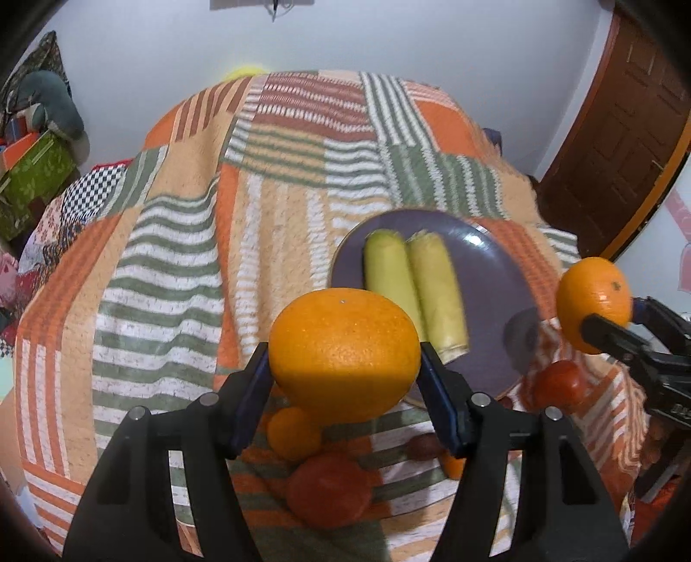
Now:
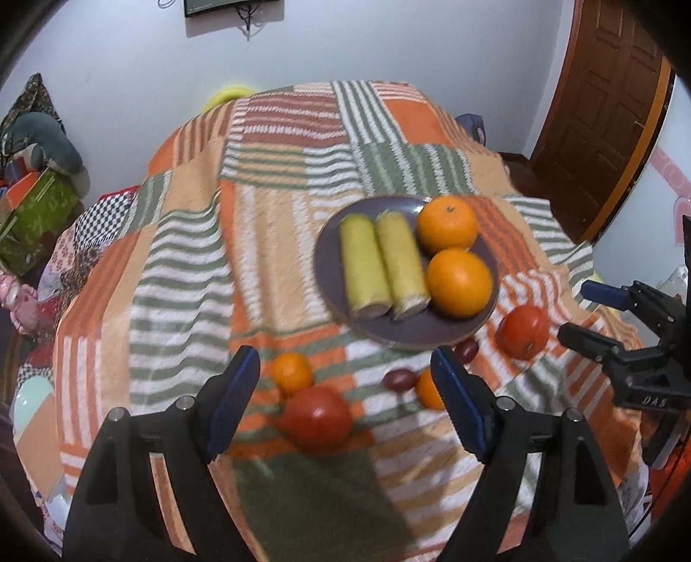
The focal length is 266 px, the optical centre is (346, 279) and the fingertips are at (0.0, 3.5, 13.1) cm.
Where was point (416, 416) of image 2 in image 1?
[437, 487]
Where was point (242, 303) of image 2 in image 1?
[234, 330]
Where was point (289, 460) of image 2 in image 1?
[290, 533]
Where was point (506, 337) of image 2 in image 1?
[542, 395]
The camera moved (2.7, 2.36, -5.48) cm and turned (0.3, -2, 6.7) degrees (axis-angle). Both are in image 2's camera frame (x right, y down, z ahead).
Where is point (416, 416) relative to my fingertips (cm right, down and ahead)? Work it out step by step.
Match in image 1: (437, 487)
Lens distortion: too large to triangulate
Estimated depth ≈ 17.8 cm
Right of the camera ≈ 5.3 cm
Down from the camera ≈ 10.4 cm
Offset = (right, down, depth) - fingertips = (5.3, 10.4, 17.8) - (0.0, 3.5, 13.1) = (5.3, 6.9, 4.7) cm
If I closed now, would that point be between the fingertips? no
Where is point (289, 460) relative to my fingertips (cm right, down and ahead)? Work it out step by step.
Match in image 1: (290, 533)
Lens distortion: too large to triangulate
Estimated depth ≈ 15.2 cm
Right of the camera ≈ -4.0 cm
Down from the camera ≈ 12.7 cm
Offset = (right, down, depth) - fingertips = (-4.0, 12.7, 15.2) - (0.0, 3.5, 13.1) = (-4.0, 9.2, 2.1) cm
If I closed now, would that point be between the fingertips? no
